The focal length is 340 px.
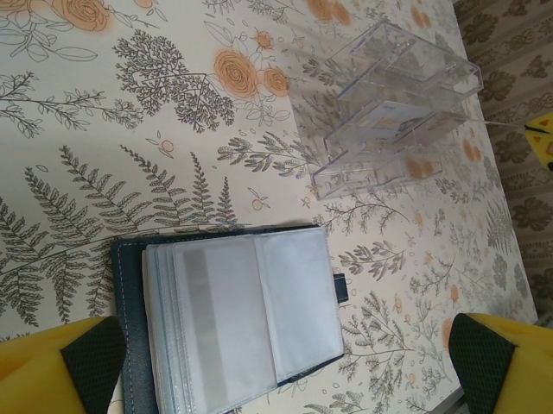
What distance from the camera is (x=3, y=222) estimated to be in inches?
5.83

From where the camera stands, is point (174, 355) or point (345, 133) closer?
point (174, 355)

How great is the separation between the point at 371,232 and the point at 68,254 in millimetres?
254

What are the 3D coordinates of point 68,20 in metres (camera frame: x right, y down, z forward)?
(-0.118, -0.105, 0.187)

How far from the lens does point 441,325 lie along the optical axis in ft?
1.227

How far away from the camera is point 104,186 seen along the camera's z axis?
0.179 metres

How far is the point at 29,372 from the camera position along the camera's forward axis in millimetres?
62

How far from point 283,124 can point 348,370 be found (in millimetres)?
206

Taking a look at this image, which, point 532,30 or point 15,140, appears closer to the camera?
point 15,140

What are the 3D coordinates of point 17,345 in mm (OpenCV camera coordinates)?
(-57, 30, 73)

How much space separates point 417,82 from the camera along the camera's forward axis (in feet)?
0.942

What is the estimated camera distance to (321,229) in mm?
253

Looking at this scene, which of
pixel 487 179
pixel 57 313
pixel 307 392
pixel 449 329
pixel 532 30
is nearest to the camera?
pixel 57 313

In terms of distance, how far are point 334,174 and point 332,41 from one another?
0.158 metres

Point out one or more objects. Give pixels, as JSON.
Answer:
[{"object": "clear tray", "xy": [390, 95]}]

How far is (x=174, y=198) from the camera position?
0.204m

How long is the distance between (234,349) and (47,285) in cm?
10.1

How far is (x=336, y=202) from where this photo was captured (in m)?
0.303
